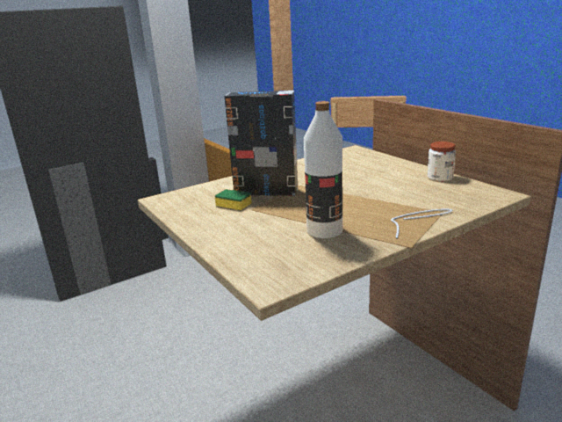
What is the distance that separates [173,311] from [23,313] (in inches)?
30.27

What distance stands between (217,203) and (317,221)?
35.4cm

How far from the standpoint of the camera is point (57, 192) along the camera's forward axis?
2.305 metres

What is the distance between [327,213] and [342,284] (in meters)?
0.190

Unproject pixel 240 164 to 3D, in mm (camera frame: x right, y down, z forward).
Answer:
(-118, -134, 1384)

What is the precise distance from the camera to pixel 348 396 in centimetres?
177.9

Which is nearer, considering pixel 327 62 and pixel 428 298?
pixel 428 298

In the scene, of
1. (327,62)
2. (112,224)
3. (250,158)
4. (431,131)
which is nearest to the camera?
(250,158)

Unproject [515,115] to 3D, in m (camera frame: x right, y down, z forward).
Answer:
(1.709, -0.696, 3.489)

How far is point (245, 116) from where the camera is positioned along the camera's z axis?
1.324 meters

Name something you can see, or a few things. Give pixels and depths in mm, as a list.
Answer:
- bottle (323, 175): 1072 mm

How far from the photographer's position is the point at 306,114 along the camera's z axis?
5.501 m

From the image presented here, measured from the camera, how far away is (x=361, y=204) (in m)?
1.311

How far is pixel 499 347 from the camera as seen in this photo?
65.35 inches

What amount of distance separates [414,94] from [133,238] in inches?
109.55

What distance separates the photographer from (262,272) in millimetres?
1004

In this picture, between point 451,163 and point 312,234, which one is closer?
point 312,234

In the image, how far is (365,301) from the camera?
2335mm
